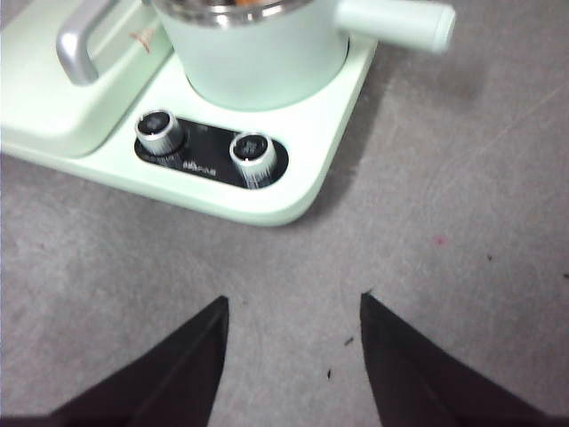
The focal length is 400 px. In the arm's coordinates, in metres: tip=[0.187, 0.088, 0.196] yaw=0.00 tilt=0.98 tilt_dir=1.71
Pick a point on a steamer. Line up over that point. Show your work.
Steamer: at (253, 59)
Going straight down, the gripper lands at: (342, 405)
Offset right in the image ≈ -0.041 m
Offset up in the image ≈ 0.212 m
Image right, in the arm's axes = (cos(yaw), sin(yaw)) = (cos(0.00), sin(0.00)) = (1.000, 0.000)
Image up, in the arm's axes = (-sin(yaw), cos(yaw)) = (0.000, 1.000)
Move = offset right * image right + offset up * image up = -0.041 * (1.000, 0.000) + 0.212 * (0.000, 1.000) = (-0.041, 0.212) m
New position = tip + move = (0.187, 0.088) + (-0.041, 0.212) = (0.146, 0.300) m
Distance to move = sqrt((-0.041)^2 + 0.212^2) = 0.216 m
Lined up to begin with (within 0.02 m)? 0.216 >= 0.02, so no
